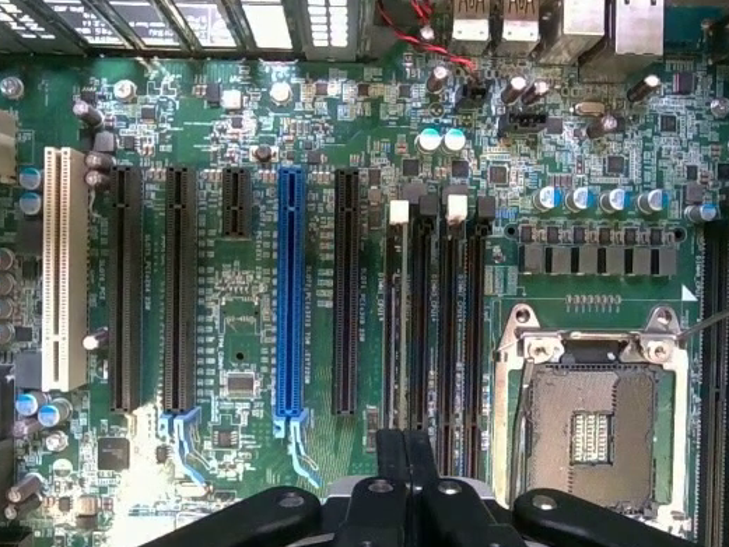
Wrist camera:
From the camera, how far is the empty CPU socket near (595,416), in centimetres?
Roughly 21.1 centimetres
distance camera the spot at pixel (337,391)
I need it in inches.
Roughly 8.1 inches
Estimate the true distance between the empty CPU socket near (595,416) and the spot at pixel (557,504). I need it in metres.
Roughly 0.122 metres
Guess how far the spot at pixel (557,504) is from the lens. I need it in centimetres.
Roughly 10.1 centimetres
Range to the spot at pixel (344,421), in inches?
Roughly 8.2 inches
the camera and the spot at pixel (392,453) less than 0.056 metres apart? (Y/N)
N
